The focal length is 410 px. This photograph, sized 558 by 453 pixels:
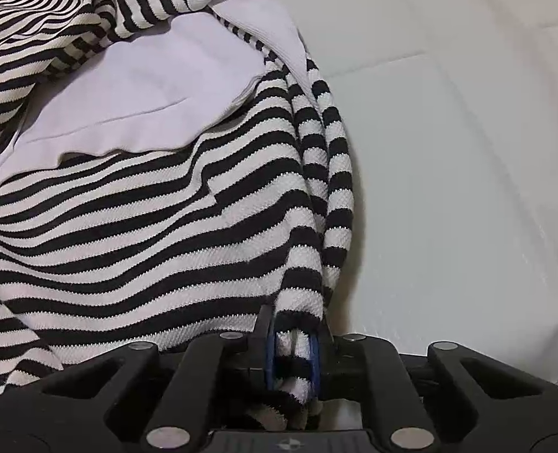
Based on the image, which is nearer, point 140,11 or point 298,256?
point 298,256

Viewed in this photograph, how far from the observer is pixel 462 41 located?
216mm

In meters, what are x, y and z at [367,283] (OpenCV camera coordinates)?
(0.038, 0.024, 0.174)

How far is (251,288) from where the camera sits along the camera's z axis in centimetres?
14.5

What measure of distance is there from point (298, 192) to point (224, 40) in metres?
0.136

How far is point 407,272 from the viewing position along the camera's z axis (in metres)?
0.172

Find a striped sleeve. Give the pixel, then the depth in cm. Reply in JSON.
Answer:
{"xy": [35, 33], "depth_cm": 23.8}

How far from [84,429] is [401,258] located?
5.80 inches

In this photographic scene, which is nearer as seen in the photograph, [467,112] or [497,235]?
[497,235]

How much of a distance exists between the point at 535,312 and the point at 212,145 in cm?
16.7

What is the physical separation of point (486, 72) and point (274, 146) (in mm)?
134

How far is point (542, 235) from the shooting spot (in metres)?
0.164

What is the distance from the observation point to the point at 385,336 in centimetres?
16.4

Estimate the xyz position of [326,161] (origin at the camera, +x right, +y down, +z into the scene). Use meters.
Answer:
(0.022, -0.030, 0.187)

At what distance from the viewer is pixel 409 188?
0.187 metres

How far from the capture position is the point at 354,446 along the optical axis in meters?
0.056

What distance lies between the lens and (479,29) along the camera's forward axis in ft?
0.713

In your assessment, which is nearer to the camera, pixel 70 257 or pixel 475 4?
pixel 70 257
